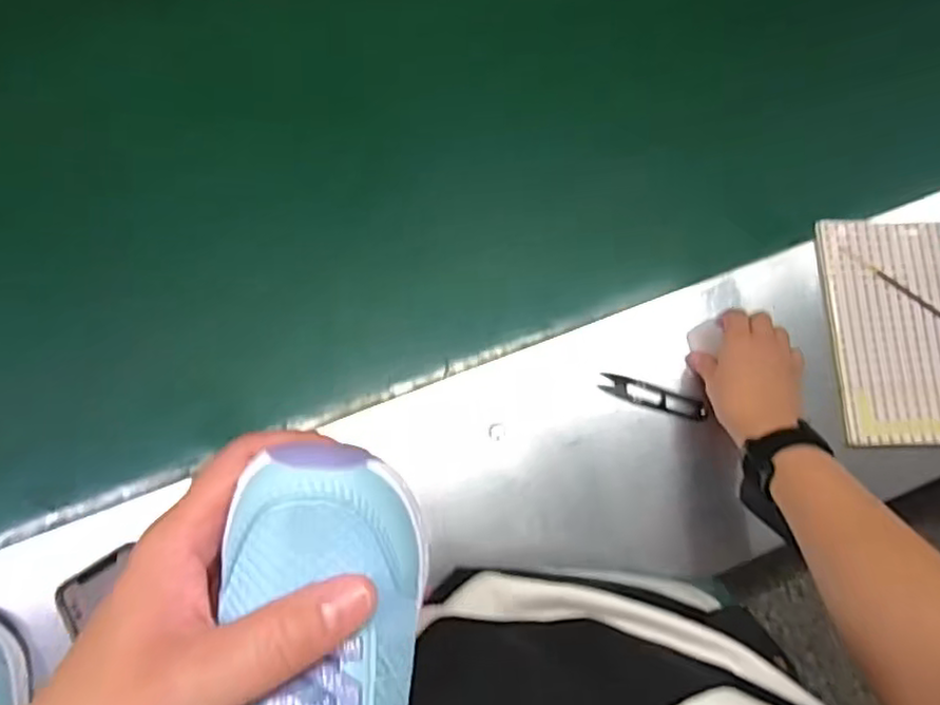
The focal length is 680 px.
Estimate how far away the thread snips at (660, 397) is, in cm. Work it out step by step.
Edge pixels: (600, 381), (709, 414)
Physical span ≈ 10.5 cm
Span in the image = √((709 − 600)² + (414 − 381)²) = 114 px
Distance = focal length × physical span / span in the image = 680 × 10.5 / 114 = 62.6 cm
